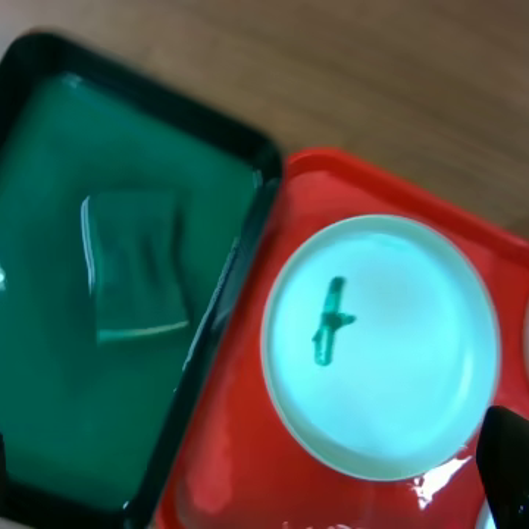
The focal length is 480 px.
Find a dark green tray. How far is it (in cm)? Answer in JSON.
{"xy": [80, 131], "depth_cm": 32.2}
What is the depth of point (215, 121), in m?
0.315
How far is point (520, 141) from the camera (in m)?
0.418
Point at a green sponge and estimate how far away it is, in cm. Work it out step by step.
Pixel: (128, 218)
Edge pixels: (127, 191), (141, 337)
Size in the image = √((141 − 127)² + (337 − 191)²) = 147 px
Real size ≈ 9.9 cm
Distance from the camera = focal length × real size ÷ size in the image = 480 × 9.9 ÷ 147 = 32.3 cm
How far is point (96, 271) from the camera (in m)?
0.311
